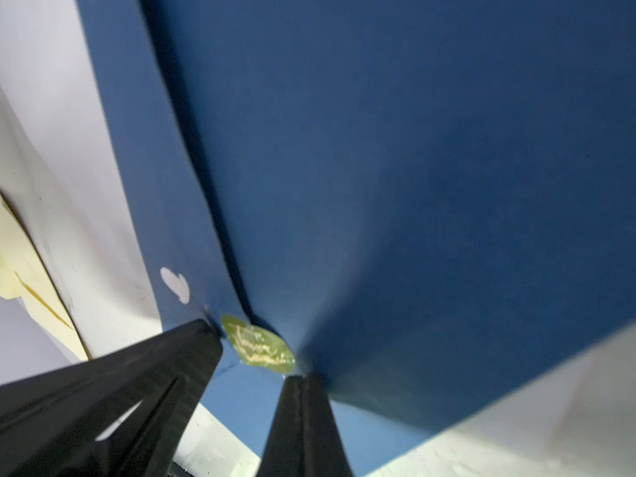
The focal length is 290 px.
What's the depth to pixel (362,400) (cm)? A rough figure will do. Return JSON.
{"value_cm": 9}
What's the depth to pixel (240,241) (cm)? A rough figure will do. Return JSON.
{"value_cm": 8}
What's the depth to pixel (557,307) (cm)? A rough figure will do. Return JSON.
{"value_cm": 5}
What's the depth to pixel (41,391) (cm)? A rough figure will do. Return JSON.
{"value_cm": 9}
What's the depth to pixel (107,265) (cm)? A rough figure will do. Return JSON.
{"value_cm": 15}
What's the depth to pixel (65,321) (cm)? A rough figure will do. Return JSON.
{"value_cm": 29}
